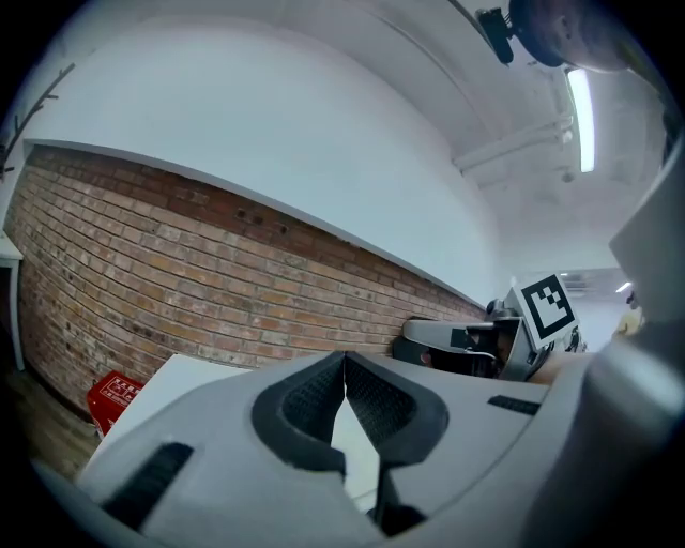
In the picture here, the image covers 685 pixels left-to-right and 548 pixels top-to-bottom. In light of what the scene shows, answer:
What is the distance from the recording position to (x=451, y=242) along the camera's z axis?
1.121m

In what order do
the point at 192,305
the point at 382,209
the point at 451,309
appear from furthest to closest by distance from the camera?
1. the point at 451,309
2. the point at 382,209
3. the point at 192,305

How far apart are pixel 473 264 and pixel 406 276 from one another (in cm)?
96.4

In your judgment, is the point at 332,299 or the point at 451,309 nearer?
the point at 332,299

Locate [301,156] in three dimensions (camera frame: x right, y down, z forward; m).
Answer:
(-0.166, -0.476, 0.570)

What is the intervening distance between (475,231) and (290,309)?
1.981 metres

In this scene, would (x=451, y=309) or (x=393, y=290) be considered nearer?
(x=393, y=290)

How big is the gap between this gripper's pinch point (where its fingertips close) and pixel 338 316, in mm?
693

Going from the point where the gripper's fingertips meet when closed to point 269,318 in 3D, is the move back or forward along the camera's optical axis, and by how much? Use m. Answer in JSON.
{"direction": "forward", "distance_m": 0.518}

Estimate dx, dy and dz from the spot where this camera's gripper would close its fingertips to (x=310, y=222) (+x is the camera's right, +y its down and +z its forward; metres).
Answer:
(-0.136, -0.263, 0.537)

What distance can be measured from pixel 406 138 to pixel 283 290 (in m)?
1.315

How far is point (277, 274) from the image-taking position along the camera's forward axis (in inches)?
25.81

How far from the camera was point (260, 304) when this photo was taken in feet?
2.021

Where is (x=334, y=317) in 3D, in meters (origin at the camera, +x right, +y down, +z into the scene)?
(-0.036, 0.220, 0.772)

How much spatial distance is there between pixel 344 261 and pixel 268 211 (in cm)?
42.7

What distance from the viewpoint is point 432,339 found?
6.17 inches

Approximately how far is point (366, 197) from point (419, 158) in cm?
72.1

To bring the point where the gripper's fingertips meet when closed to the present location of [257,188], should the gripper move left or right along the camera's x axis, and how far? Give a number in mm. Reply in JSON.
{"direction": "left", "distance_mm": 305}

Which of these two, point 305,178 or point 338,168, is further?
point 338,168

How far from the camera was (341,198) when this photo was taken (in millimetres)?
656

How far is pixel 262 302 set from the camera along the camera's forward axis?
620 mm

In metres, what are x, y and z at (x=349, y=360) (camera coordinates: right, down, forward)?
(0.005, 0.058, 0.099)

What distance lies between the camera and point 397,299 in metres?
0.985

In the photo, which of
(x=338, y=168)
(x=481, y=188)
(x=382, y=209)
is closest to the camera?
(x=338, y=168)

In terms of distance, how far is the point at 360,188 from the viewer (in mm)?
704

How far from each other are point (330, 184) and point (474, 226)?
5.721 feet

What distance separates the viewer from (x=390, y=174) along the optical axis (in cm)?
81.2
